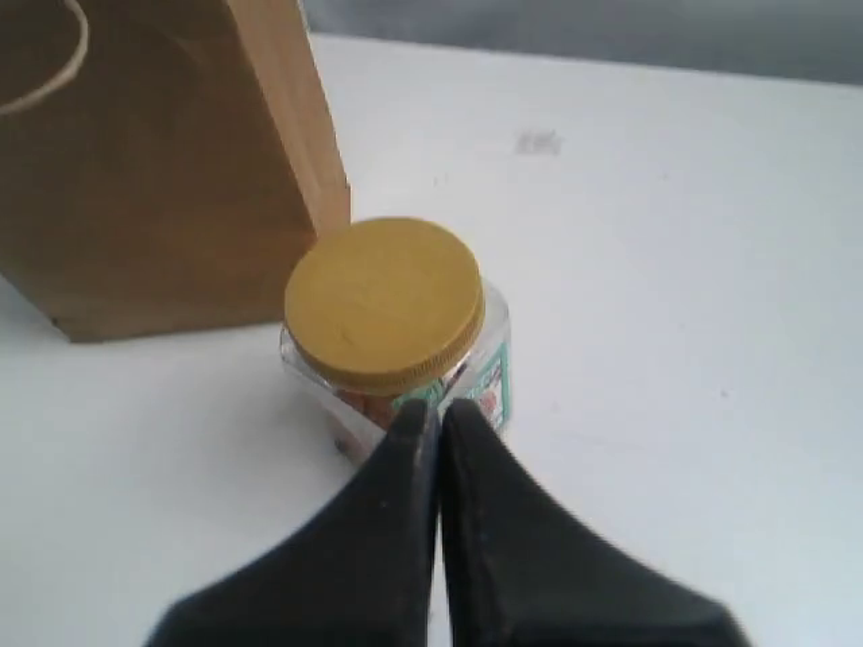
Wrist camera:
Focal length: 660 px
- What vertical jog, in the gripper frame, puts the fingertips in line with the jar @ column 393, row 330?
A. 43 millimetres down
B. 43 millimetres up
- A.
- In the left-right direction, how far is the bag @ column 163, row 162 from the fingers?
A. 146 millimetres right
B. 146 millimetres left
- B.
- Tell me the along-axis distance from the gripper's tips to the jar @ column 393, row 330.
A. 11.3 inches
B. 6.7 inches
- B.
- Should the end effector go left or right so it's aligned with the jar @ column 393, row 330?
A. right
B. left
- B.
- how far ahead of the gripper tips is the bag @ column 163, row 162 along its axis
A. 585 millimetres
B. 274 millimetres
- B.
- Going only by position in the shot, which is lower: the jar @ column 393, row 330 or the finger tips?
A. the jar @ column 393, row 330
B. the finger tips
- B.
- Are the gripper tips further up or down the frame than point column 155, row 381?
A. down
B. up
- A.
